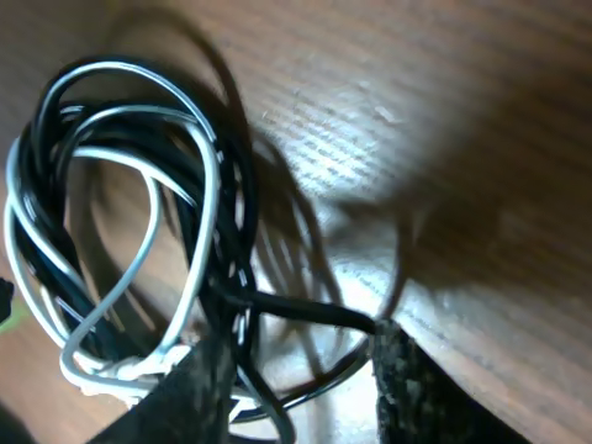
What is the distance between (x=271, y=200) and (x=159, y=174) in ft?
0.109

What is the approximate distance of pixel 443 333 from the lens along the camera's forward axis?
10.8cm

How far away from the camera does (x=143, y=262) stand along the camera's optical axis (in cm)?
14.4

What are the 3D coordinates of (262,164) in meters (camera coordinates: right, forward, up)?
(-0.010, 0.114, 0.016)

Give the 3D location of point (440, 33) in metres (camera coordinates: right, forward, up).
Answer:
(0.031, 0.085, 0.040)

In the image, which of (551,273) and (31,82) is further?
(31,82)

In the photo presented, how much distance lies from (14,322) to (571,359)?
0.247 metres

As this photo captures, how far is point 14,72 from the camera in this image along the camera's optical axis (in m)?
0.145

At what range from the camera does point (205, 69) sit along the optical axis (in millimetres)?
111

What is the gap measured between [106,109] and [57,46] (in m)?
0.040

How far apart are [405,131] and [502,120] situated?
0.067 ft

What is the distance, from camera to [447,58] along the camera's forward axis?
8.6 centimetres

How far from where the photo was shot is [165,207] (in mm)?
136

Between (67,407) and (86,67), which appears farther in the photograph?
(67,407)

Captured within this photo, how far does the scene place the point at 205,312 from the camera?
0.113 meters

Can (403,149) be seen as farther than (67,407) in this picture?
No

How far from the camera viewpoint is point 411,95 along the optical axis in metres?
0.091

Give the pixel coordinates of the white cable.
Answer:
(204, 185)
